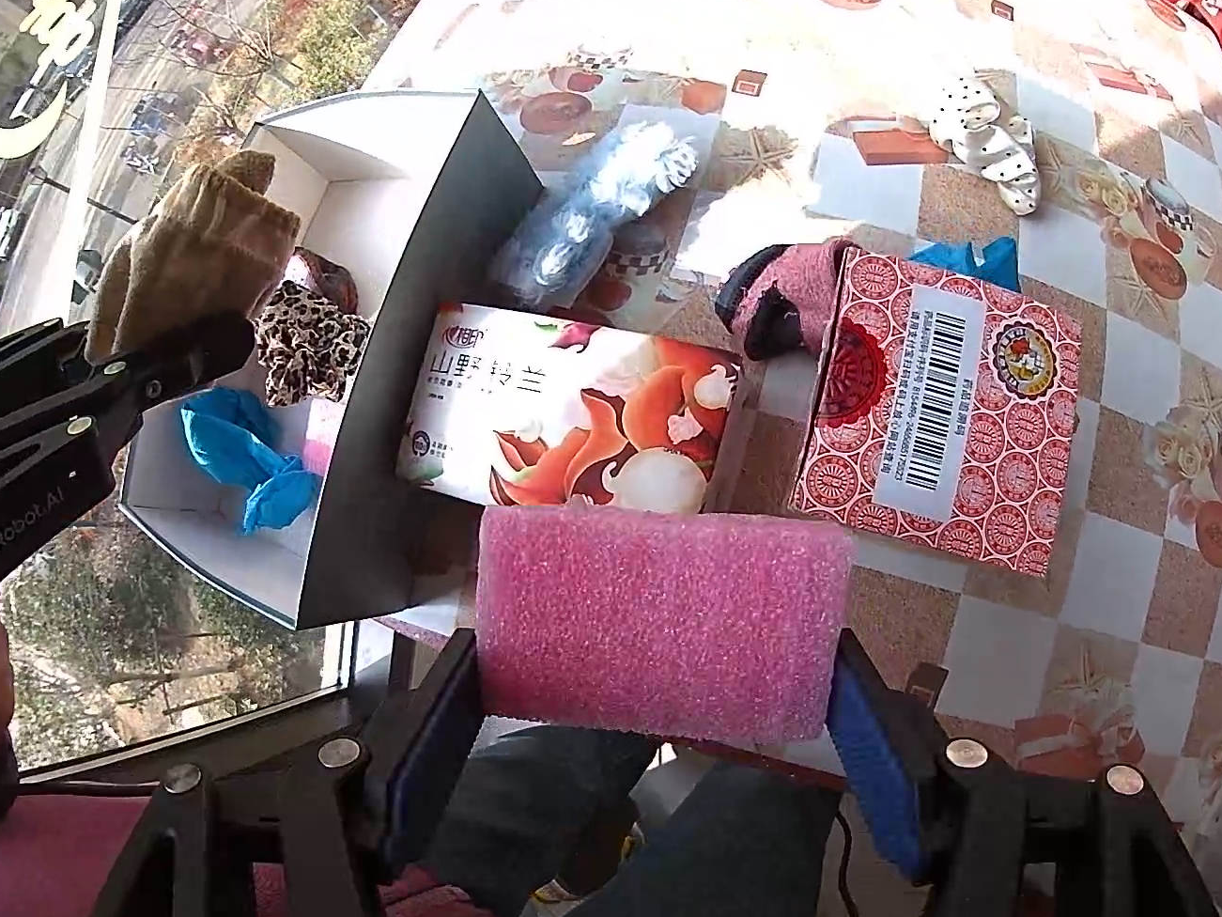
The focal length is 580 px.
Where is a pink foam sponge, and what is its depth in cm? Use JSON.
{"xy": [692, 626], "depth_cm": 10.1}
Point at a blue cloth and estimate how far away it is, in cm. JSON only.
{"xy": [227, 427], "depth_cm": 30.2}
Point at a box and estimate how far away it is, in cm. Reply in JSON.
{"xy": [942, 423], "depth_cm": 13.7}
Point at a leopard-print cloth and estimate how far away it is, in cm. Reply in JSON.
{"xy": [311, 346], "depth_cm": 27.9}
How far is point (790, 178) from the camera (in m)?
0.303
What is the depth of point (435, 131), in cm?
28.5
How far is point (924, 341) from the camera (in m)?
0.140
